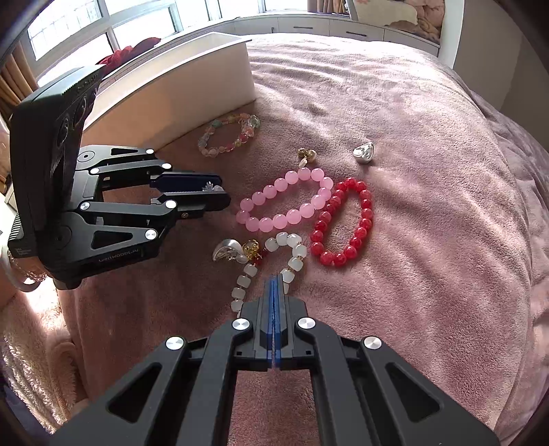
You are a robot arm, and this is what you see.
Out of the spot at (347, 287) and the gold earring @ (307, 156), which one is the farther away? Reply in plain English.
Depth comparison of the spot at (347, 287) and the gold earring @ (307, 156): the farther is the gold earring @ (307, 156).
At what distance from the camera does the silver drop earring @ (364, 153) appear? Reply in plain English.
Measured from the camera, the silver drop earring @ (364, 153) is 18.8 cm away.
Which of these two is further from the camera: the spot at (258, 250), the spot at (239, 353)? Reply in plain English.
Comparing the spot at (258, 250) with the spot at (239, 353), the object at greater depth is the spot at (258, 250).
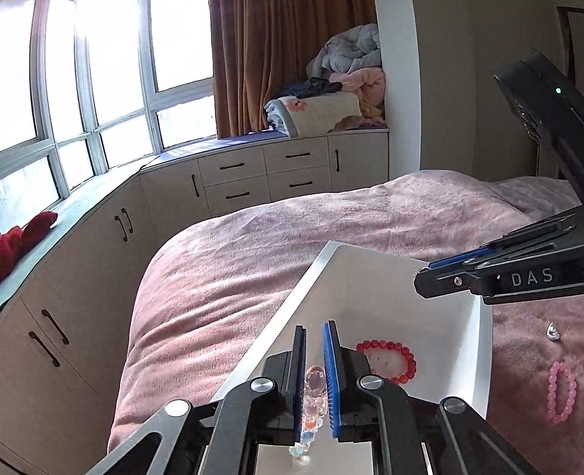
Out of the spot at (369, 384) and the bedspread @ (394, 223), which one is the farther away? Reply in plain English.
Depth comparison of the spot at (369, 384) and the bedspread @ (394, 223): the farther is the bedspread @ (394, 223).
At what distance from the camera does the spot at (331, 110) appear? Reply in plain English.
Measured from the camera, the spot at (331, 110) is 133.8 cm away.
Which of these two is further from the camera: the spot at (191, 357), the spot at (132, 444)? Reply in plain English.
Comparing the spot at (191, 357) with the spot at (132, 444), the object at greater depth is the spot at (191, 357).
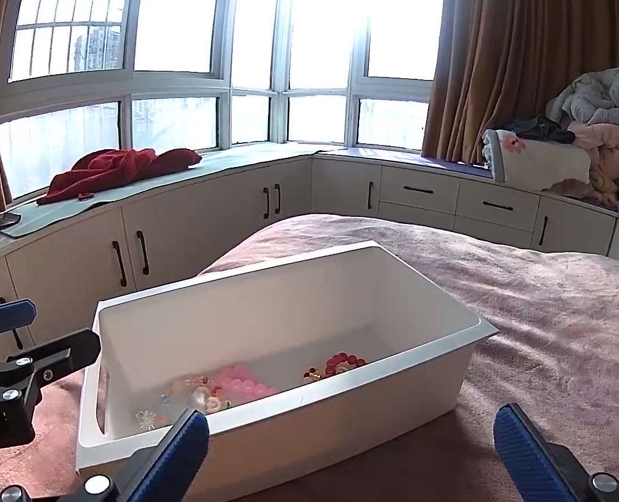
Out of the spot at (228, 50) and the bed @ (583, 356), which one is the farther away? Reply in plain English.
Depth comparison of the spot at (228, 50) and the bed @ (583, 356): the farther is the spot at (228, 50).
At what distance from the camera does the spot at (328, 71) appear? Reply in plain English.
Measured from the camera, the spot at (328, 71) is 220.4 cm away.
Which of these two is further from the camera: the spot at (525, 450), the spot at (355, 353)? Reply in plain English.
Comparing the spot at (525, 450) with the spot at (355, 353), the object at greater depth is the spot at (355, 353).
